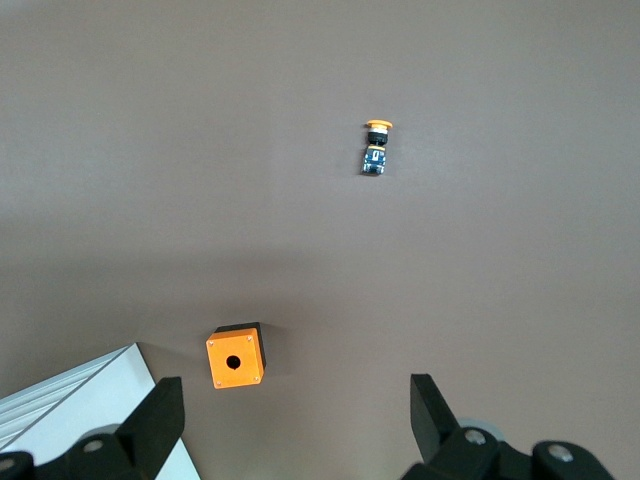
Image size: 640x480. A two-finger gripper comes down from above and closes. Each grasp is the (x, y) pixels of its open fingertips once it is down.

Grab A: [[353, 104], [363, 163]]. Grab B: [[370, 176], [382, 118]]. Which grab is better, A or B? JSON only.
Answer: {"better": "B", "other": "finger_hits_object"}

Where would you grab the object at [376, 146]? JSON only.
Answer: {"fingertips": [[360, 146], [391, 149]]}

